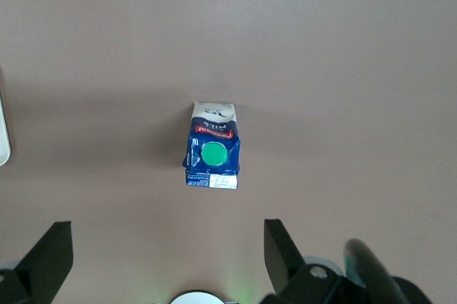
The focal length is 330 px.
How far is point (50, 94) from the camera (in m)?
0.635
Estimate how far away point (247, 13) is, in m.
0.594
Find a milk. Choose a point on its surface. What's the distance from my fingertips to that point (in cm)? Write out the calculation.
Where the fingertips would meet: pixel (168, 225), depth ≈ 16.4 cm
Milk: pixel (211, 147), depth ≈ 43.3 cm
Forward = object depth - fingertip depth = 43.3 - 16.4 = 26.9 cm
Right of the fingertips ≈ 4.0 cm
Down from the fingertips ≈ -0.6 cm
Total distance = √(forward² + right² + down²) = √(26.9² + 4.0² + (-0.6)²) = 27.2 cm
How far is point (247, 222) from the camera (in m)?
0.677
